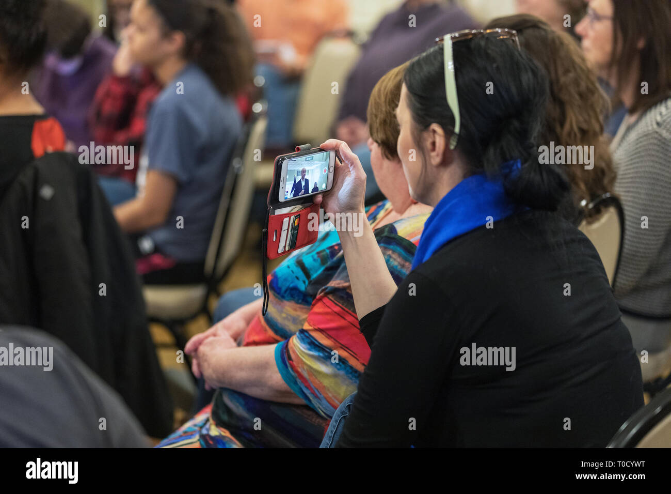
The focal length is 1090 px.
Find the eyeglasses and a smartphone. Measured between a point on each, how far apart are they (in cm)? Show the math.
Eyeglasses: at (450, 66), depth ≈ 158.6 cm
Smartphone: at (306, 174), depth ≈ 163.8 cm
Gap in the image plane ≈ 26.1 cm
Depth gap = 163.8 - 158.6 = 5.2 cm
Straight-line distance = sqrt(gap in the image plane^2 + depth gap^2) = sqrt(26.1^2 + 5.2^2) = 26.6 cm
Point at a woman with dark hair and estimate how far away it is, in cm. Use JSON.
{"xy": [483, 272], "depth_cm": 154.0}
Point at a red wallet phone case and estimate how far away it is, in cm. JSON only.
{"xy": [287, 225], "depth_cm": 163.9}
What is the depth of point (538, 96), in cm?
162.2
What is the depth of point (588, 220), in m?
2.094
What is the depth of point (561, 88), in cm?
210.0
